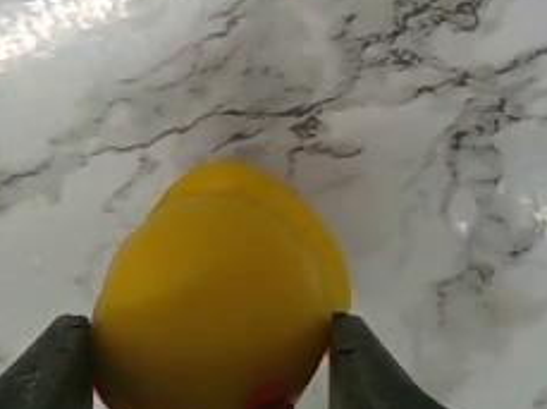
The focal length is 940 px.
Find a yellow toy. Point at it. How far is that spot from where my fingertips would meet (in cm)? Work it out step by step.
Where the fingertips would meet: at (214, 342), depth ≈ 14.9 cm
Yellow toy: at (218, 312), depth ≈ 13.1 cm
Forward = object depth - fingertip depth = 13.1 - 14.9 = -1.8 cm
Right of the fingertips ≈ 0.1 cm
Down from the fingertips ≈ -0.6 cm
Straight-line distance = √(forward² + right² + down²) = √((-1.8)² + 0.1² + (-0.6)²) = 1.9 cm
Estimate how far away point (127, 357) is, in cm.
13.1
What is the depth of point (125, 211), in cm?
20.0
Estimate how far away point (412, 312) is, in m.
0.196
